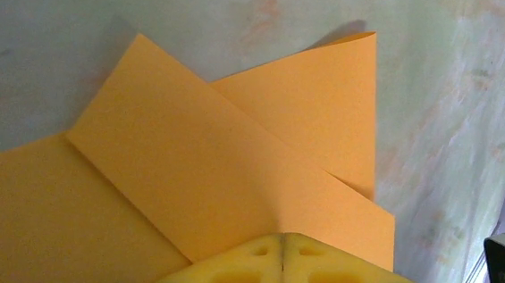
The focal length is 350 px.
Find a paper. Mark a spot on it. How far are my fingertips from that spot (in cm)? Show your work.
Where the fingertips would meet: at (282, 229), depth ≈ 9.5 cm
Paper: at (218, 183), depth ≈ 7.1 cm
Forward = object depth − fingertip depth = 7.1 − 9.5 = -2.4 cm
Right of the fingertips ≈ -1.3 cm
Down from the fingertips ≈ -1.7 cm
Straight-line distance = √(forward² + right² + down²) = √((-2.4)² + (-1.3)² + (-1.7)²) = 3.2 cm
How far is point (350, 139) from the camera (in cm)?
10.3
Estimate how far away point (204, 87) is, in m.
0.063
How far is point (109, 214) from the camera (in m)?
0.057
